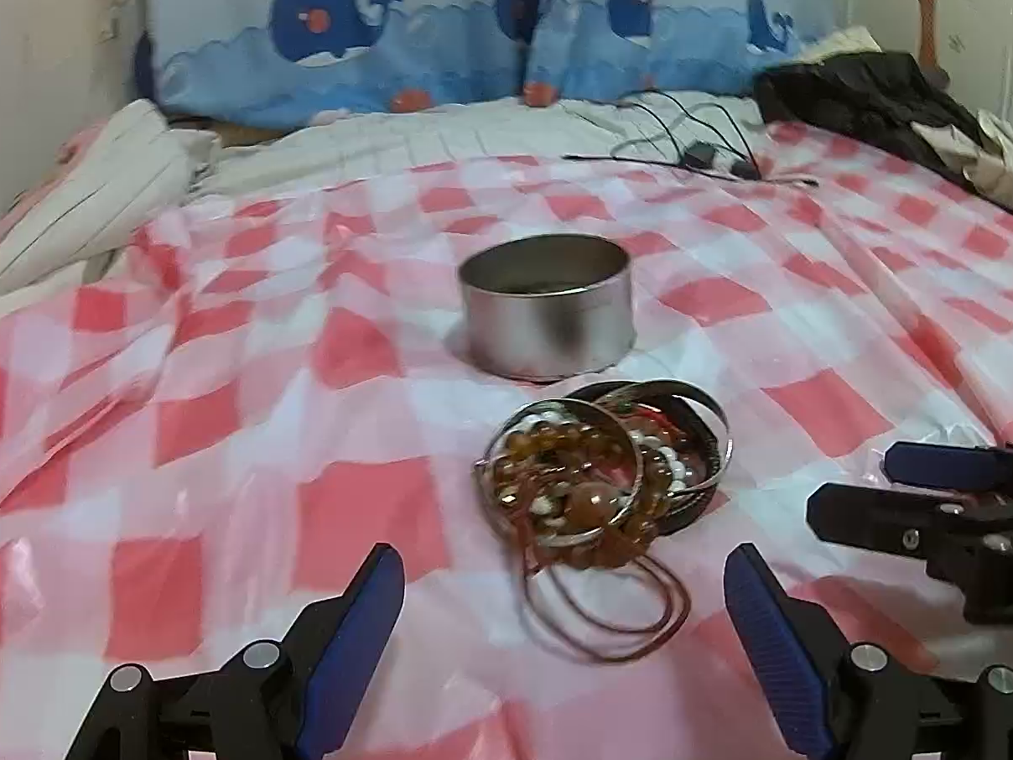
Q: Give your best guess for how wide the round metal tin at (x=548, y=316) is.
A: 9.0 cm
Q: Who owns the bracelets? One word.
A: Unknown
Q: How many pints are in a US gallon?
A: There are 8 pints in a US gallon.
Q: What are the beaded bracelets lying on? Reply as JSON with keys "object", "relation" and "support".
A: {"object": "beaded bracelets", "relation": "on", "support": "checked sheet"}
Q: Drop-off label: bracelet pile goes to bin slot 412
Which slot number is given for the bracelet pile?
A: The bracelet pile goes to slot 412.
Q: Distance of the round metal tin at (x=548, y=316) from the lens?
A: 25.0 cm
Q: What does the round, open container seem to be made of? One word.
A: Metal
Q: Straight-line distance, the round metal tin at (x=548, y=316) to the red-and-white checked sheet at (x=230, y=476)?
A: 16.5 cm
